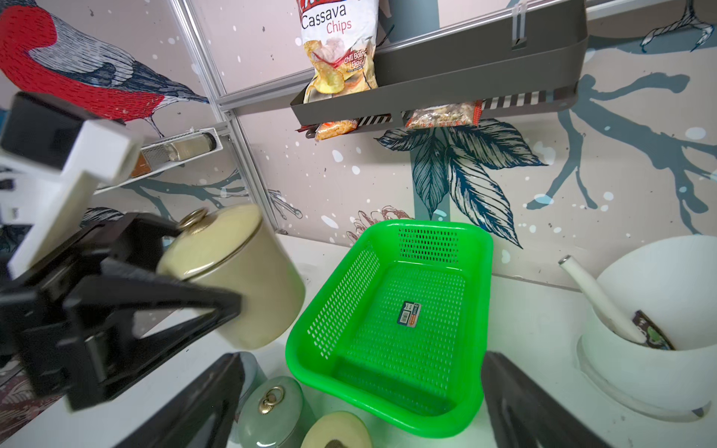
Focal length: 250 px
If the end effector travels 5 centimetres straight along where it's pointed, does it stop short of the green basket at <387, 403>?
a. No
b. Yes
b.
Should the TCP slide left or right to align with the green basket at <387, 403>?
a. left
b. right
b.
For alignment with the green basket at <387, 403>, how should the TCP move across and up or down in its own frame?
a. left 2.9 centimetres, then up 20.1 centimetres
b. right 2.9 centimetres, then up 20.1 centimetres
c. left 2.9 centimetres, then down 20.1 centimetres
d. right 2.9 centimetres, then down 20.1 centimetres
d.
